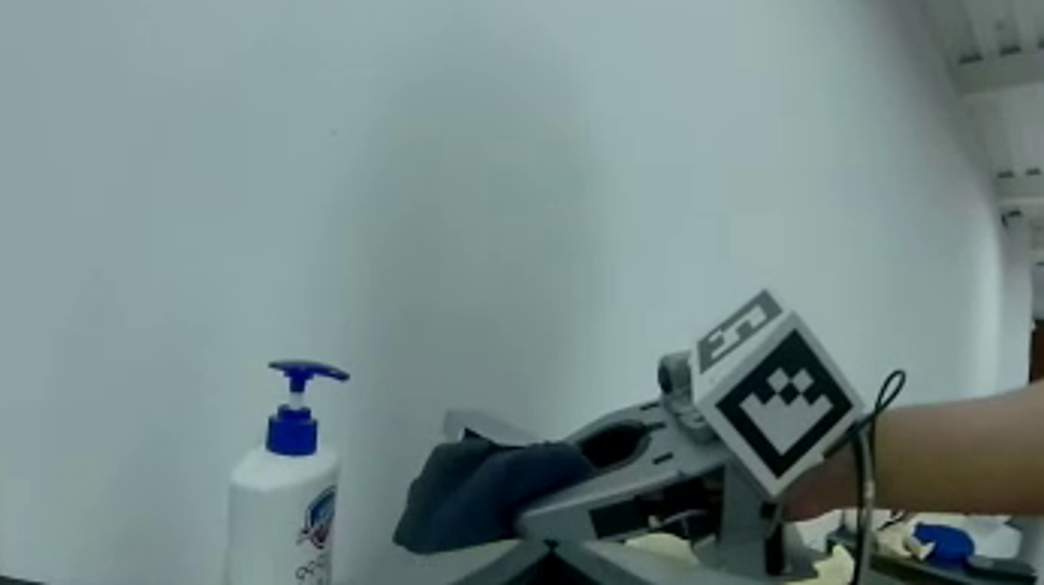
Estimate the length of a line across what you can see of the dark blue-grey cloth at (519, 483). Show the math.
Actual span ≈ 10.7 cm
Edges: (405, 504), (592, 470)
Span in the image = √((592 − 405)² + (504 − 470)²) = 190 px
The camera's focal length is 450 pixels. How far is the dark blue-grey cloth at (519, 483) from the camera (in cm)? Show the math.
Distance = focal length × actual span ÷ span in the image = 450 × 10.7 ÷ 190 = 25.3 cm
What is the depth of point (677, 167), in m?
0.538
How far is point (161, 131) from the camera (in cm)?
26.7
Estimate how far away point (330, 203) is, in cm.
33.7
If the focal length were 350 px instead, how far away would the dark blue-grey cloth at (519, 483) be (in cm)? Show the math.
Distance = focal length × actual span ÷ span in the image = 350 × 10.7 ÷ 190 = 19.7 cm
